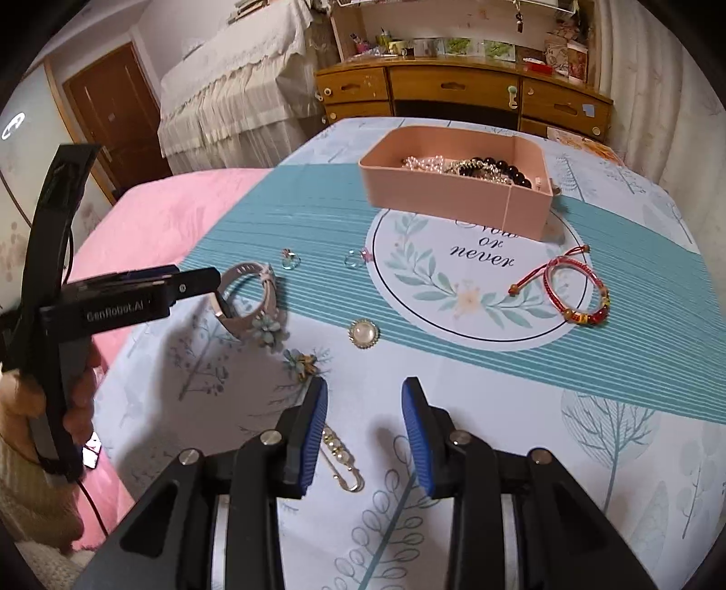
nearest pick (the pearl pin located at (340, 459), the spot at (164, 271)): the pearl pin located at (340, 459)
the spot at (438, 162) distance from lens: 29.3 centimeters
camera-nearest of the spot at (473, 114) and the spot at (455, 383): the spot at (455, 383)
